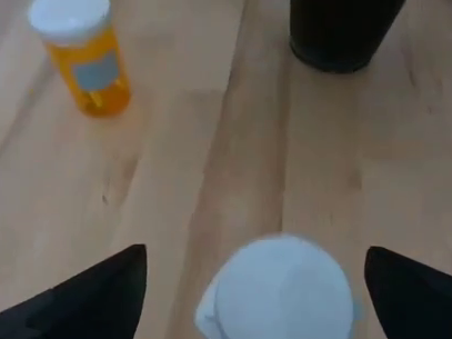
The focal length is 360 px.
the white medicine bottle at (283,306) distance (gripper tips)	14 mm
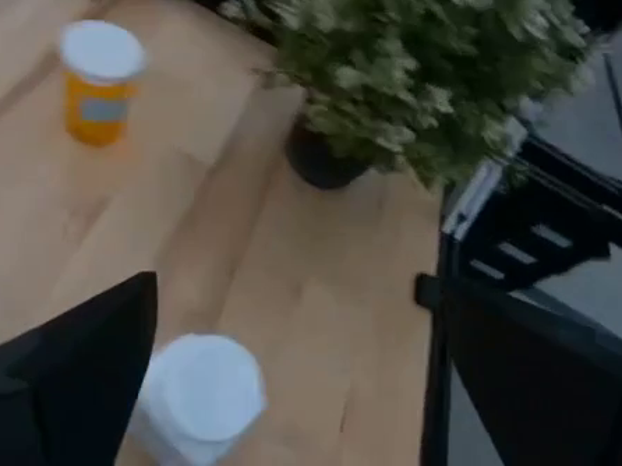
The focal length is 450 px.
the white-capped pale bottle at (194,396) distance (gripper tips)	84 mm
